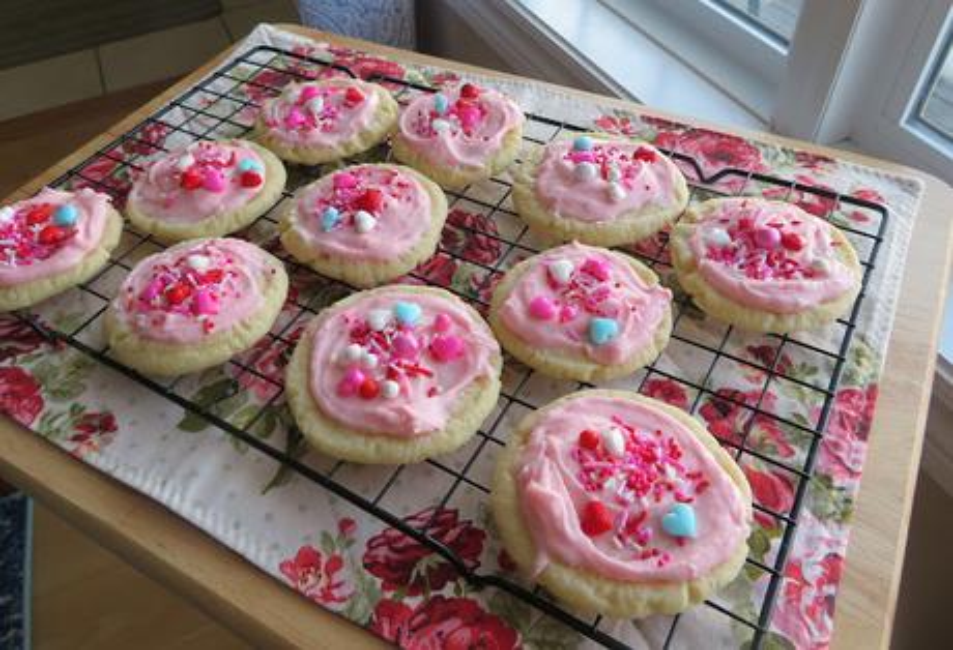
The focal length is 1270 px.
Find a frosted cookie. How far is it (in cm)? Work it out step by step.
Position in the image: (622, 506)
Opposite edges: (498, 460), (746, 551)
Size in pixels = sqrt((746 - 498)**2 + (551 - 460)**2) = 264 px
Real size ~ 7.8 cm
Depth = focal length * real size / size in pixels = 1270 * 7.8 / 264 = 37.5 cm
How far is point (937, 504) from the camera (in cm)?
48.0
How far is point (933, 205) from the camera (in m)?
0.484
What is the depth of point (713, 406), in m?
0.416
